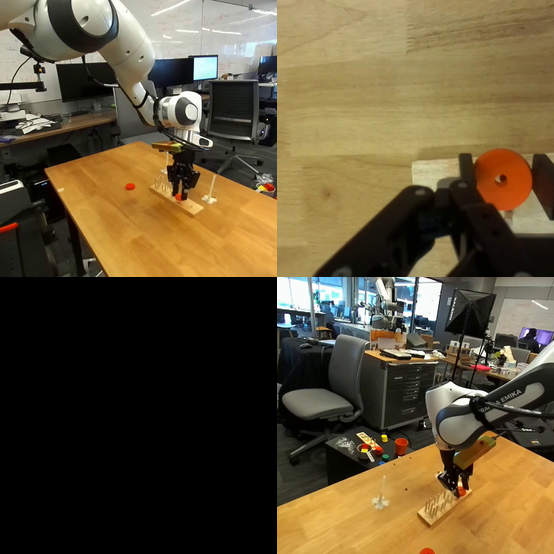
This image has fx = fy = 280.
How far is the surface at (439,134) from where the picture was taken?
0.216 meters.
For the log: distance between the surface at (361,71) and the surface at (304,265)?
0.173 meters.
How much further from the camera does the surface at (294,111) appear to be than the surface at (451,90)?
0.046 meters.
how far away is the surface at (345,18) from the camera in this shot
0.241 meters.
